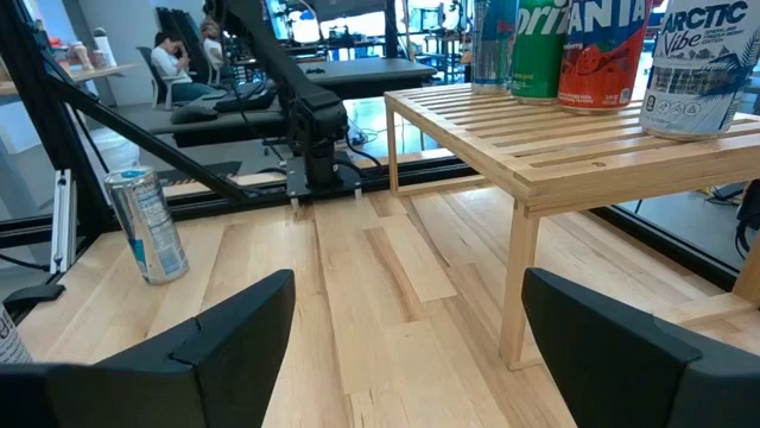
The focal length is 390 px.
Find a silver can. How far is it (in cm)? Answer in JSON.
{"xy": [133, 186], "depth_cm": 40.8}
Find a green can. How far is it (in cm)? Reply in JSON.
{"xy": [542, 18], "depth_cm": 38.6}
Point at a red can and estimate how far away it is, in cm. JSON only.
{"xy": [606, 21], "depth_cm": 32.7}
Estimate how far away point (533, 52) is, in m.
0.405
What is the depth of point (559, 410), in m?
0.277
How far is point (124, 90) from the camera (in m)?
4.425
